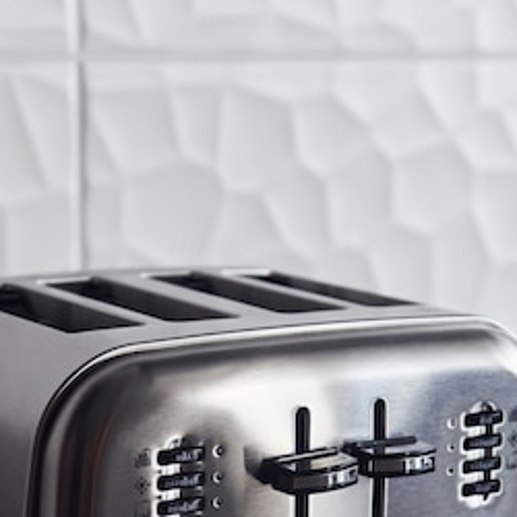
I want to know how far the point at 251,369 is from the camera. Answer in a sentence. In camera coordinates, the point at 251,369 has a depth of 1.14 metres.
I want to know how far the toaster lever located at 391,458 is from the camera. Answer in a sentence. In camera coordinates, the toaster lever located at 391,458 has a depth of 1.16 metres.
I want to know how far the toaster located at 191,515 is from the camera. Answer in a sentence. In camera coordinates, the toaster located at 191,515 has a depth of 1.13 metres.
